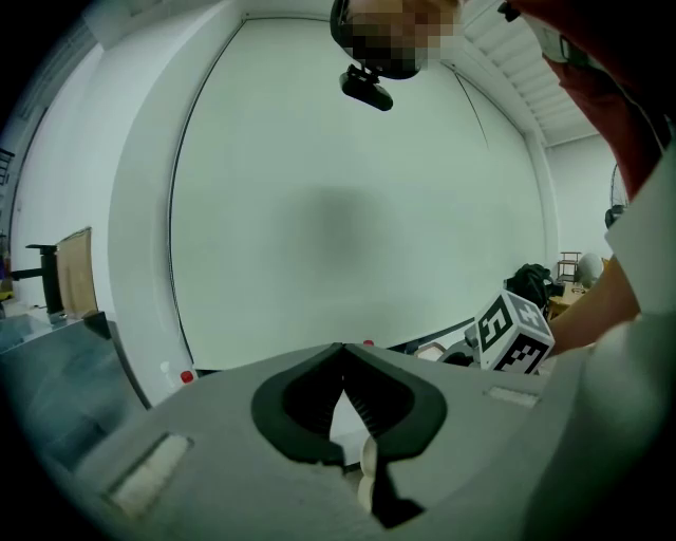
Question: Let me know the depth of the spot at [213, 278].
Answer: Approx. 16.5 in

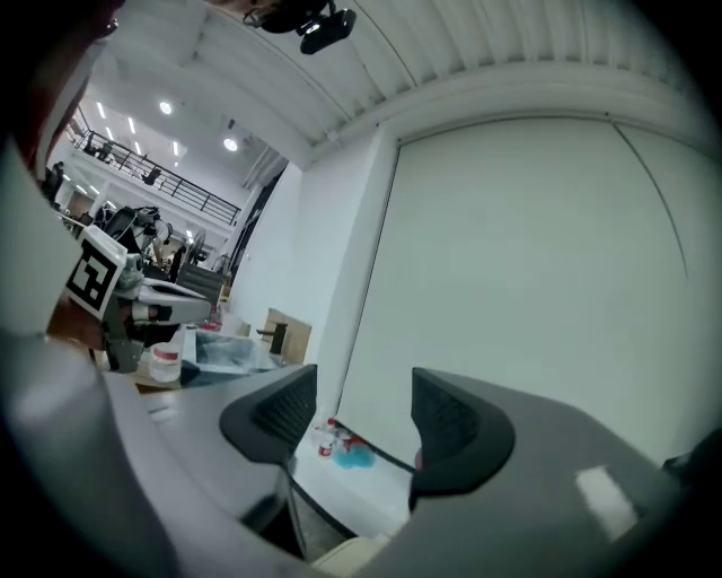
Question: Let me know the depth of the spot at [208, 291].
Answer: Approx. 56.6 in

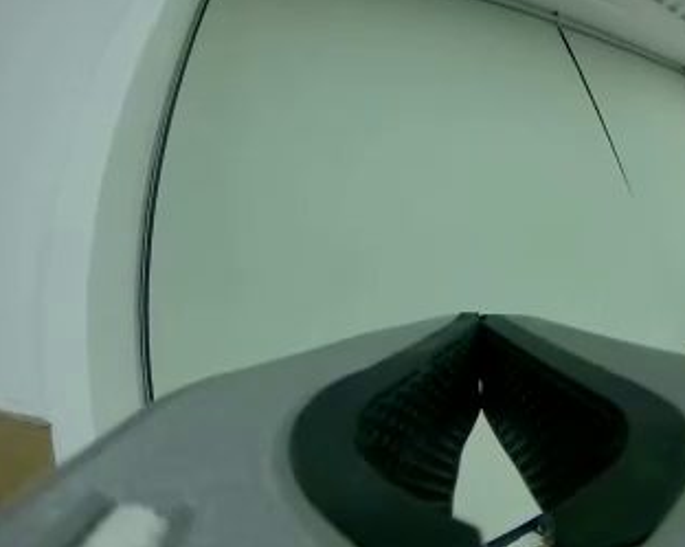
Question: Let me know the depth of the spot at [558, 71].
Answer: Approx. 44.9 in

